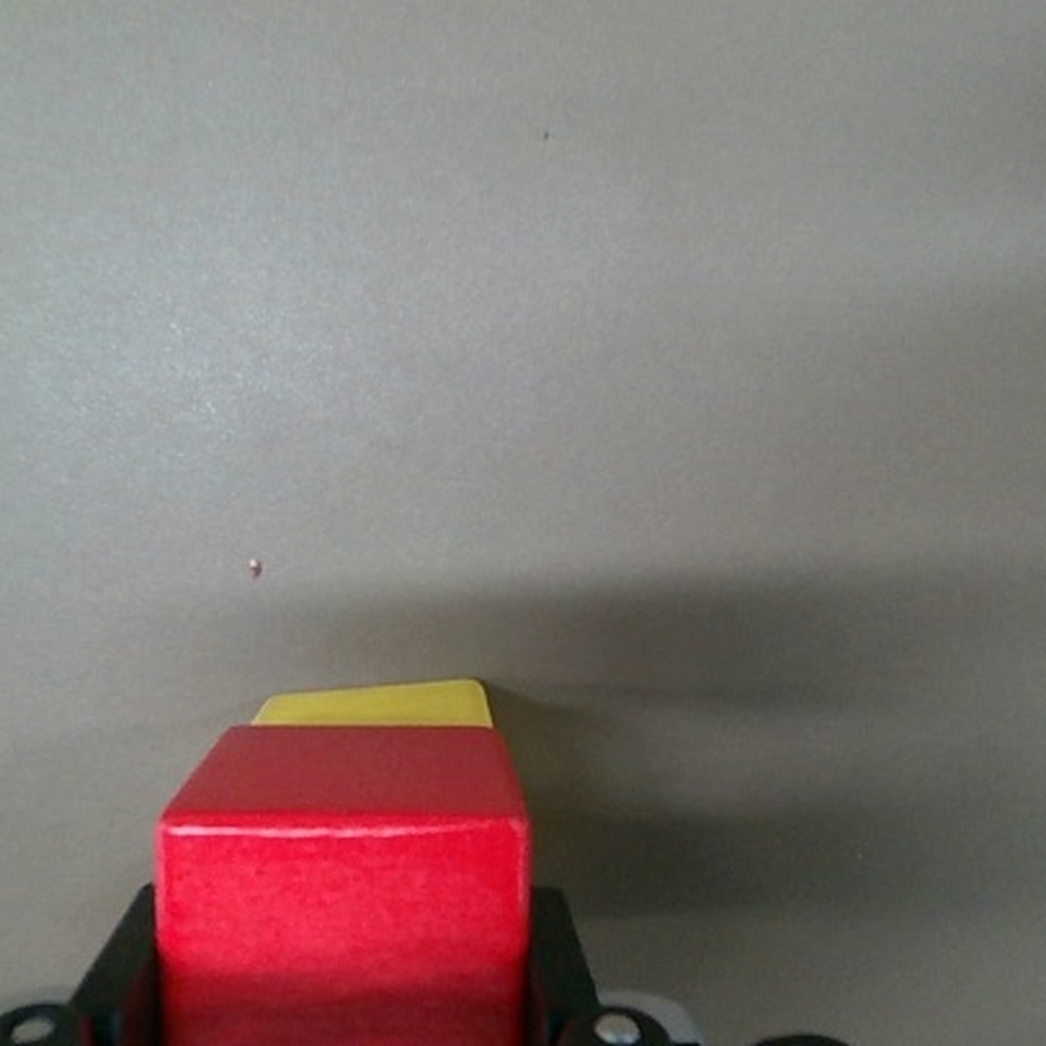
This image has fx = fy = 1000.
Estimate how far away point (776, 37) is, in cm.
21.5
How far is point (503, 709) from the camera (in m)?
0.229
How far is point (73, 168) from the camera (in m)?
0.217
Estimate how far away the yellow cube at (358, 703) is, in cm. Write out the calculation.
True span ≈ 5.0 cm
Edges: (266, 703), (488, 703)
Span in pixels = 488 - 266 = 222 px
Distance = focal length · true span / span in pixels = 1000 · 5.0 / 222 = 22.5 cm
